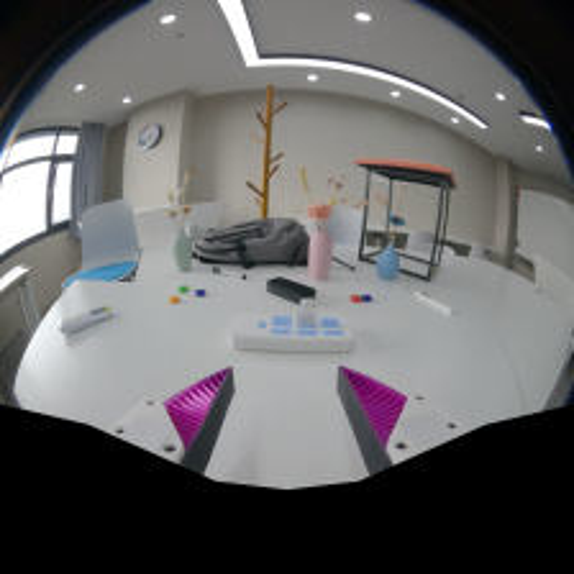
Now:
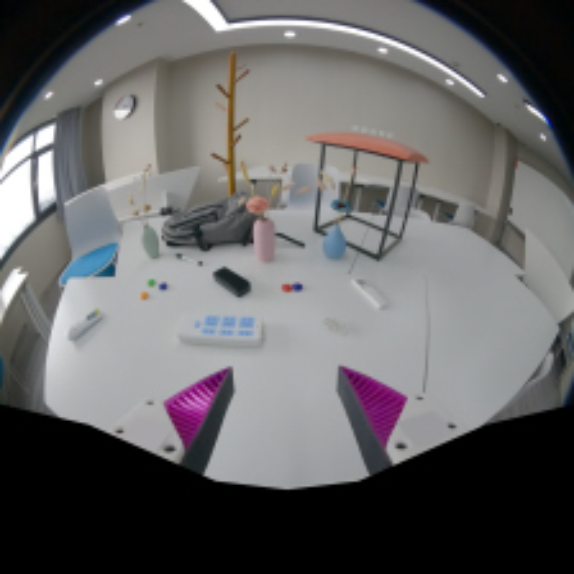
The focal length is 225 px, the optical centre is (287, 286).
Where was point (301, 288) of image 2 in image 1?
[370, 299]
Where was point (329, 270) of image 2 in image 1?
[388, 287]
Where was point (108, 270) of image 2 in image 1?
[124, 280]
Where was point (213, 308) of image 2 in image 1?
[273, 315]
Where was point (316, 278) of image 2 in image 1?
[379, 292]
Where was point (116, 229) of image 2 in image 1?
[136, 247]
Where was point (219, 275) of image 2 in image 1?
[275, 283]
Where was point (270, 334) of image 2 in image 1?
[356, 338]
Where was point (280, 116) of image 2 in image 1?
[301, 165]
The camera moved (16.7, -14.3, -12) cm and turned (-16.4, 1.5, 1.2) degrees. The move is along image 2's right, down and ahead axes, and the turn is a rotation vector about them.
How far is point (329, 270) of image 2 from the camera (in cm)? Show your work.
Match in image 1: (388, 287)
Lens distortion: too large to triangulate
Depth by eye ≈ 79.2 cm
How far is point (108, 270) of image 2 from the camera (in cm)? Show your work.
Match in image 1: (124, 280)
Lens distortion: too large to triangulate
Depth by eye ≈ 88.0 cm
